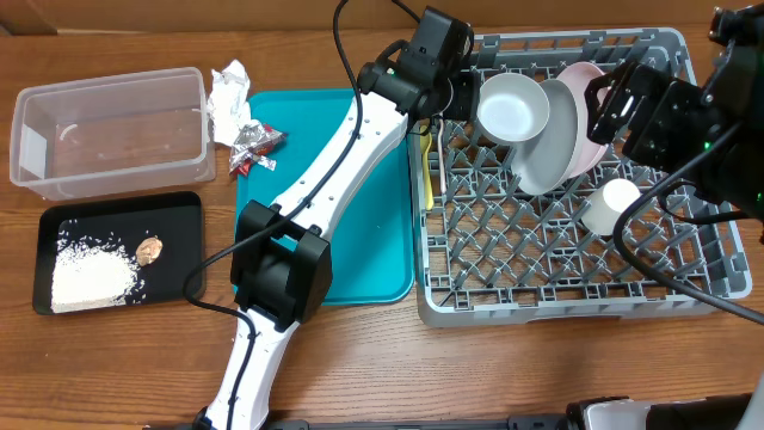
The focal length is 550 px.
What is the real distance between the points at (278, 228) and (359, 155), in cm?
11.1
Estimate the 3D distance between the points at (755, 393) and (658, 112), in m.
0.263
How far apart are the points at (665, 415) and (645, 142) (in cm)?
22.7
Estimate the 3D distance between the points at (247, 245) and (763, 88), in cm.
42.6
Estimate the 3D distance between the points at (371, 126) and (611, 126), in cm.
23.9
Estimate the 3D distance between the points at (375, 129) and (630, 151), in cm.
25.5
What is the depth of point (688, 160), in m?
0.399
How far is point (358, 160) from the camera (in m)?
0.557
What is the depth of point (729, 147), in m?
0.363
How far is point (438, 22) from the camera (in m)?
0.628
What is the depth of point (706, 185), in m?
0.390
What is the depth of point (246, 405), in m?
0.638
